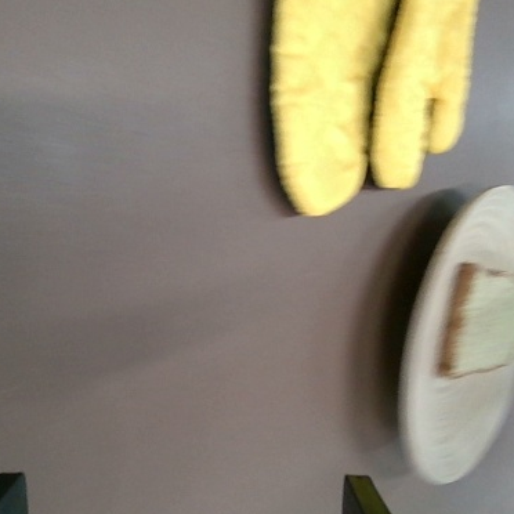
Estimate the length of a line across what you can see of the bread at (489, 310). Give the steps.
Physical size ≈ 11.2 cm
Endpoints: (476, 372), (498, 269)
Size in the image = √((498 - 476)² + (372 - 269)²) = 105 px
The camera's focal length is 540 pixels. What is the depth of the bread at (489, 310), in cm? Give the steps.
Distance from the camera = focal length · physical size / size in the image = 540 · 11.2 / 105 = 57.6 cm
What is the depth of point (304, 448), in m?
0.420
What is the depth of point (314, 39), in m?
0.324
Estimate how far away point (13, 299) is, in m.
0.235
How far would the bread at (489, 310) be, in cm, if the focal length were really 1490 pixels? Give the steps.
Distance from the camera = focal length · physical size / size in the image = 1490 · 11.2 / 105 = 158.9 cm
